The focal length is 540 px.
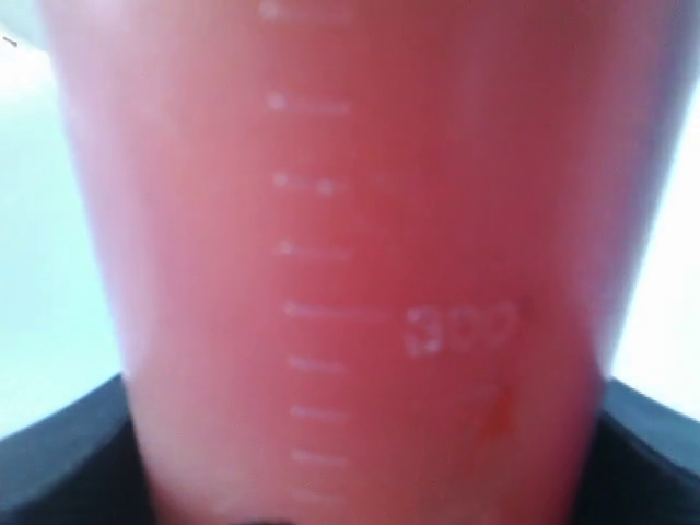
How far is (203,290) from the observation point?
6.4 centimetres

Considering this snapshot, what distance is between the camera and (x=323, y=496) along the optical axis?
7.1cm

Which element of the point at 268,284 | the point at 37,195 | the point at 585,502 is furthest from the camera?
the point at 37,195

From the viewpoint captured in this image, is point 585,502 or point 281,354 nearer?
point 281,354

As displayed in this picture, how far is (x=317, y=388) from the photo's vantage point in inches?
2.59

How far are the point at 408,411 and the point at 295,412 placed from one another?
0.01m

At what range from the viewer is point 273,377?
6.6 cm

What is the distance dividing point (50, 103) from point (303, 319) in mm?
426

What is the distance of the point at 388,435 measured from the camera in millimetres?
68

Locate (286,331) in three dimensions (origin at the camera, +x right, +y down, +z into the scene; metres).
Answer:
(-0.007, 0.011, 0.063)

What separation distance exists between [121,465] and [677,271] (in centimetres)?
27.3

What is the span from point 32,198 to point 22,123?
0.06 metres

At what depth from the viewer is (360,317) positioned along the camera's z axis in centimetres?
6.2

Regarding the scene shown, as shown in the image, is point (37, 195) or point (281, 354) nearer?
point (281, 354)

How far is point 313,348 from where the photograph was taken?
0.06m

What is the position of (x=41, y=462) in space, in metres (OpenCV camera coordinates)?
(-0.039, 0.028, 0.069)

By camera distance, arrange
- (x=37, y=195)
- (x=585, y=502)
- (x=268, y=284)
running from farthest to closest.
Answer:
(x=37, y=195), (x=585, y=502), (x=268, y=284)

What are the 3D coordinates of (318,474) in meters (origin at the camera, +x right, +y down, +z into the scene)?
(-0.004, 0.031, 0.070)

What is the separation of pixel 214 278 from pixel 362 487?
0.110ft

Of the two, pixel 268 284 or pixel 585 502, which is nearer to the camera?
pixel 268 284

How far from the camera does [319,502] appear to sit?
72 millimetres

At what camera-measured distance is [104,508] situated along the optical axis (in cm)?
7.5
